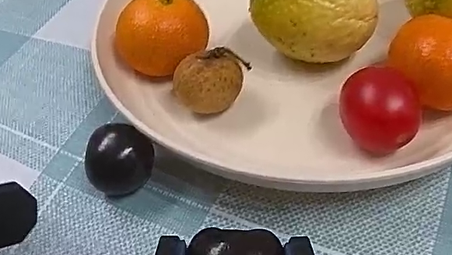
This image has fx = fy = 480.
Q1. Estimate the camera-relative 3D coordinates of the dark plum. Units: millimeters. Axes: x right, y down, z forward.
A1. (-43, 9, 180)

